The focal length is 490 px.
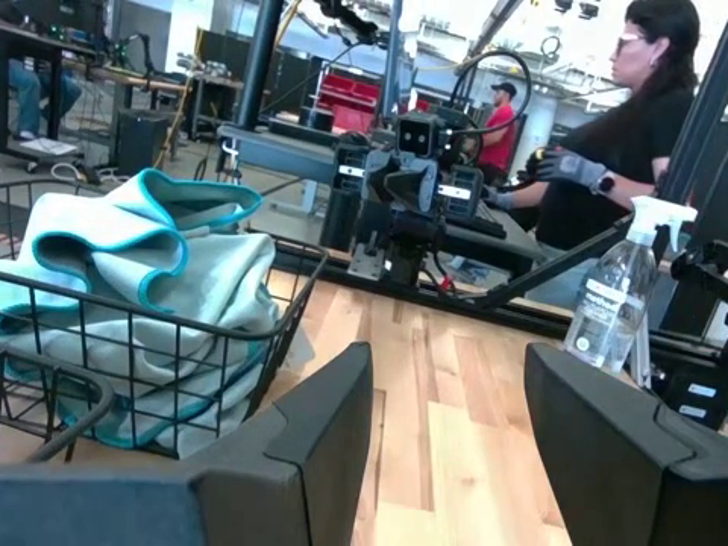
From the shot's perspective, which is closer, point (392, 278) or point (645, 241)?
point (645, 241)

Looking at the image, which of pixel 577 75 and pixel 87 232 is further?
pixel 577 75

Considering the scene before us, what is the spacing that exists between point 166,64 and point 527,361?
5.849m

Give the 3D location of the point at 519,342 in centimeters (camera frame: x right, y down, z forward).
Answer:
(23.5, 10.4, 72.1)

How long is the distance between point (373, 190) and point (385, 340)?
0.189 meters

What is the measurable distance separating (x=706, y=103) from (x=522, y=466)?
0.599 metres

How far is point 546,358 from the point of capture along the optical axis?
92mm

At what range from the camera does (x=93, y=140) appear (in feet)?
16.780

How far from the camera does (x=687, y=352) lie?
797 mm

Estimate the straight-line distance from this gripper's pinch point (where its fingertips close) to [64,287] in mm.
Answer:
270

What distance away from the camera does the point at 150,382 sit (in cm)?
32.0

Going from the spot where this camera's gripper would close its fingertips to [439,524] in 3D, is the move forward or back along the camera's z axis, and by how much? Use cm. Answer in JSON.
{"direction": "forward", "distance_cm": 24.0}

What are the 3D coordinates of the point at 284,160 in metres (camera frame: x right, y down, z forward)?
(-0.175, -0.252, 1.119)

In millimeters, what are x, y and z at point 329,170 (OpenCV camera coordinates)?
(-73, -228, 1108)

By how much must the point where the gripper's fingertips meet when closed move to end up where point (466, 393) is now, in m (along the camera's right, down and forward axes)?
(0.095, 0.114, 0.430)

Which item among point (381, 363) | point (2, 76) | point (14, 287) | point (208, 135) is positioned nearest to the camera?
point (14, 287)

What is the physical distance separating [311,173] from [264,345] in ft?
2.573

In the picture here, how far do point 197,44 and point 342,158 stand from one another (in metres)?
5.287

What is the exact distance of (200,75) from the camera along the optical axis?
5.215 meters

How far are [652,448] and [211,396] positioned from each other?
33.1 centimetres

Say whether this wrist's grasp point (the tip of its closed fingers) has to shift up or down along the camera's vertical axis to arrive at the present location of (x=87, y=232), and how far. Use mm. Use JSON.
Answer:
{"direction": "up", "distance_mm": 48}

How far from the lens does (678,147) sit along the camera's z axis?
69.2cm

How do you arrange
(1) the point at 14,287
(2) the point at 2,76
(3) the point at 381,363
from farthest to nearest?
1. (2) the point at 2,76
2. (3) the point at 381,363
3. (1) the point at 14,287

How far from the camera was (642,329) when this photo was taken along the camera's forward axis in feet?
2.254

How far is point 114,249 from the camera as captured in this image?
13.90 inches

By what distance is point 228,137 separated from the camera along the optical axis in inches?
44.21

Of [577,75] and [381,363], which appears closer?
[381,363]
